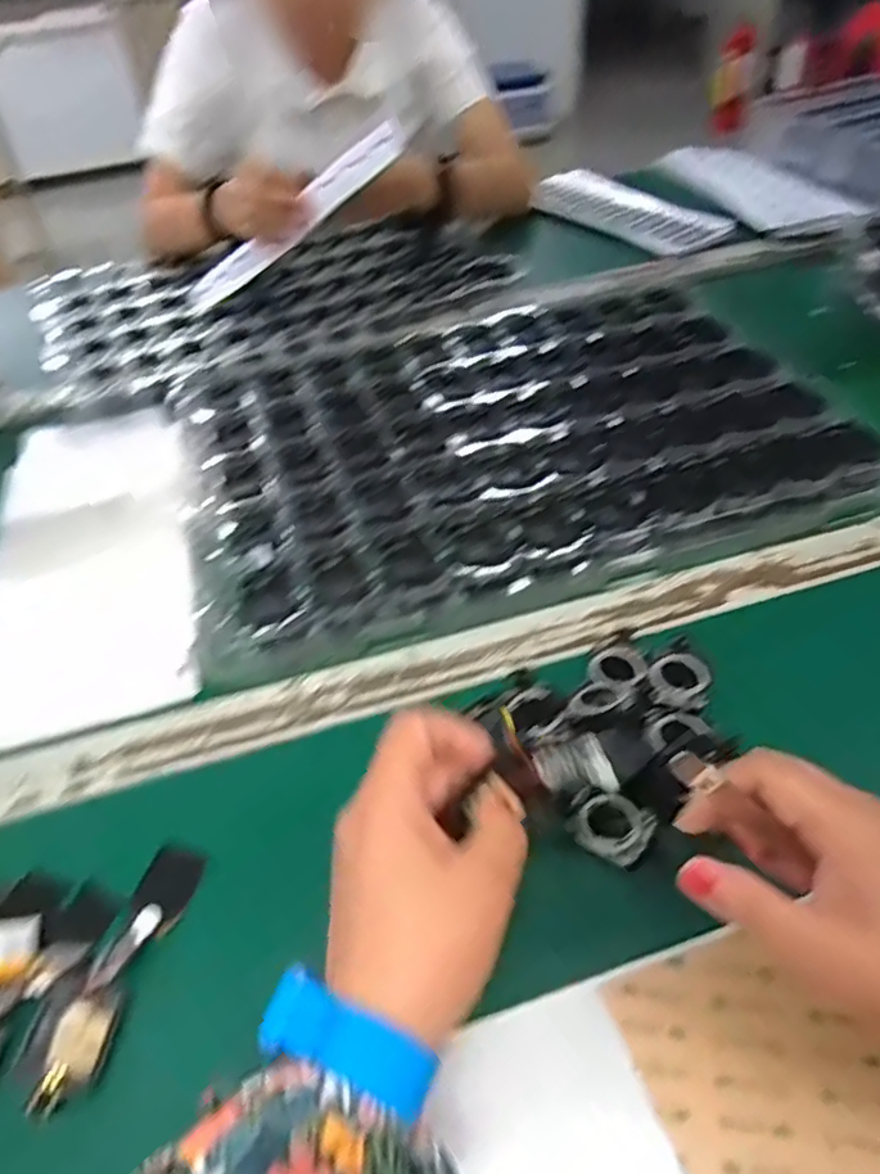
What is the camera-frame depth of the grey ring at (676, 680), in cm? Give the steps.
Edges: (647, 678), (712, 678)
True span across the line of sight ≈ 3.6 cm
Span in the image = 712 − 647 = 65 px
Focal length ≈ 750 px
Depth = focal length × true span / span in the image = 750 × 3.6 / 65 = 41.5 cm
